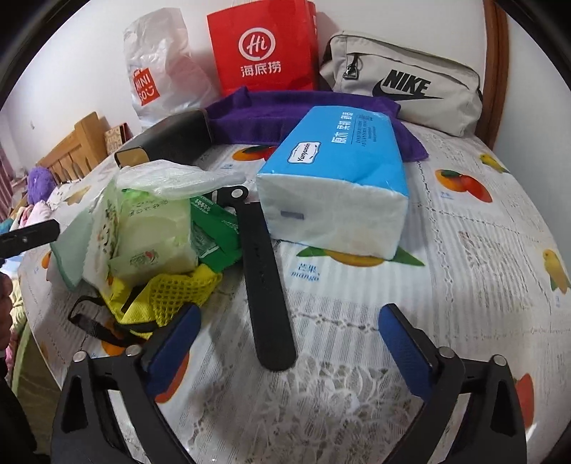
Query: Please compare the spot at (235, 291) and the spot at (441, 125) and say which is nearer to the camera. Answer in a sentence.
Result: The spot at (235, 291) is nearer the lens.
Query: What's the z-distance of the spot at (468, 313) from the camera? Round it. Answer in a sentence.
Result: It's roughly 0.10 metres from the lens.
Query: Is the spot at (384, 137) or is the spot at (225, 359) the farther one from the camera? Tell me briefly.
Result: The spot at (384, 137).
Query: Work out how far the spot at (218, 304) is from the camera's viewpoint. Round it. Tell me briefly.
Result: 0.13 metres, roughly.
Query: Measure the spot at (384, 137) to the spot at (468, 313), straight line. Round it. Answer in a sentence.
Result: I get 0.14 metres.
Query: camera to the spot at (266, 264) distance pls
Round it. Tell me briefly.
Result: 0.13 metres from the camera.
